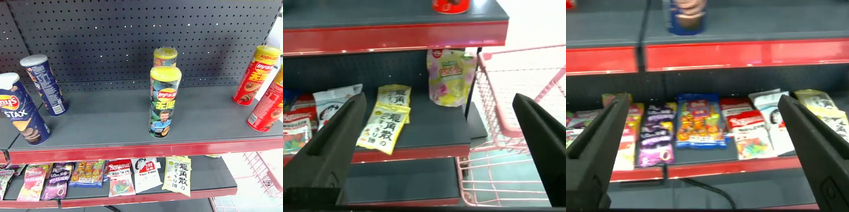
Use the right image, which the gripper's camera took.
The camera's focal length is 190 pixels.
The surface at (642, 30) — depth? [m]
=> 0.333 meters from the camera.
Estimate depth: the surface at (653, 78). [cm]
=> Close to 70.6 centimeters.
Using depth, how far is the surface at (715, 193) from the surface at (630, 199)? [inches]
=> 15.8 inches or so.
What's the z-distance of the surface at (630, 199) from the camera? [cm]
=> 87.2 centimeters, roughly.
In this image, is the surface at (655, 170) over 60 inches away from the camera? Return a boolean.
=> false
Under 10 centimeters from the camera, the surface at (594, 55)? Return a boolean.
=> false
